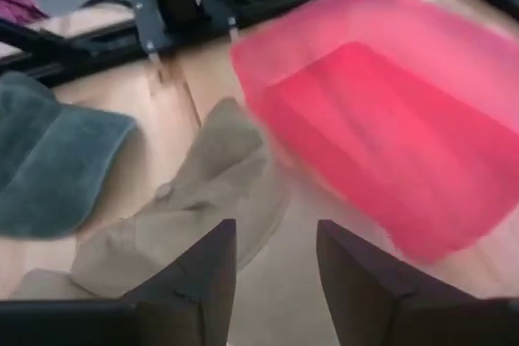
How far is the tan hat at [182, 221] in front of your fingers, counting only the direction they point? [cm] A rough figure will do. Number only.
11
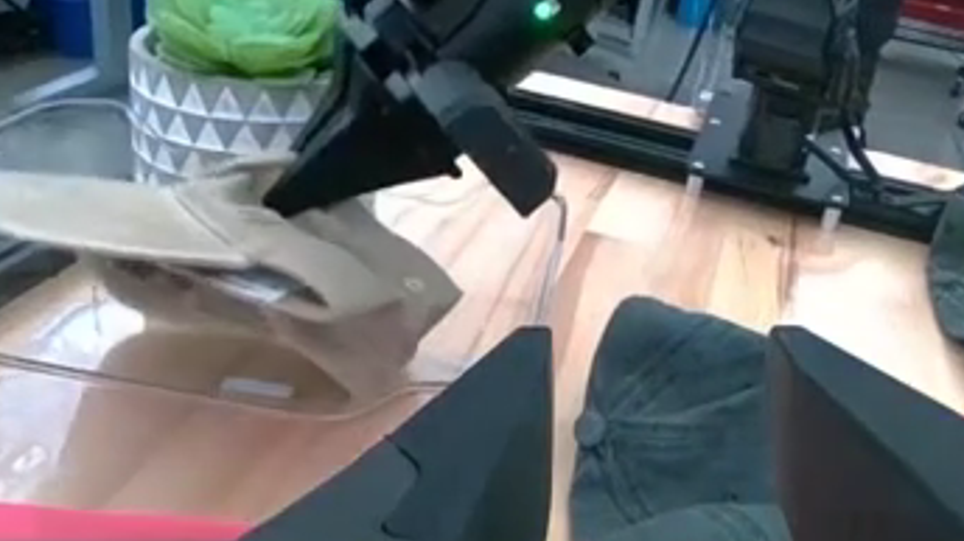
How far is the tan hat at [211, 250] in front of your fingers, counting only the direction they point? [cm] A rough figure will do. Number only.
21
